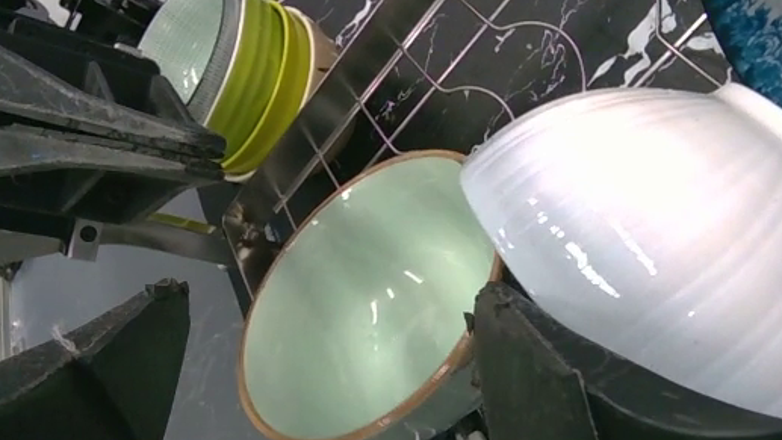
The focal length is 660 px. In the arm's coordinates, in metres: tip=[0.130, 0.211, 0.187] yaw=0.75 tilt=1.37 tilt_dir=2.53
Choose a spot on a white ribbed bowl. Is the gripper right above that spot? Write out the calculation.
White ribbed bowl: at (692, 232)
Spot straight below the gripper: (655, 377)
Error right in the picture ≈ 0.066 m
Error up in the picture ≈ 0.007 m
Picture right, in the arm's axes = (cos(yaw), sin(yaw)) = (cos(0.75), sin(0.75)) = (0.732, 0.682)
Picture up, in the arm's axes = (-sin(yaw), cos(yaw)) = (-0.682, 0.732)
Move = error right * picture right + error up * picture up = 0.066 * (0.732, 0.682) + 0.007 * (-0.682, 0.732) = (0.044, 0.050) m
Target = tip + move = (0.130, 0.211) + (0.044, 0.050) = (0.174, 0.261) m
Length of the move = sqrt(0.044^2 + 0.050^2) = 0.067 m
Lined up (within 0.02 m)? 0.067 >= 0.02, so no
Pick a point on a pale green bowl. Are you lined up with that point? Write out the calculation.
Pale green bowl: at (357, 340)
Spot straight below the gripper: (655, 377)
Error right in the picture ≈ -0.084 m
Error up in the picture ≈ 0.017 m
Picture right, in the arm's axes = (cos(yaw), sin(yaw)) = (cos(0.75), sin(0.75)) = (0.732, 0.682)
Picture up, in the arm's axes = (-sin(yaw), cos(yaw)) = (-0.682, 0.732)
Move = error right * picture right + error up * picture up = -0.084 * (0.732, 0.682) + 0.017 * (-0.682, 0.732) = (-0.073, -0.045) m
Target = tip + move = (0.130, 0.211) + (-0.073, -0.045) = (0.057, 0.166) m
Length of the move = sqrt((-0.073)^2 + (-0.045)^2) = 0.086 m
Lined up (within 0.02 m)? 0.086 >= 0.02, so no
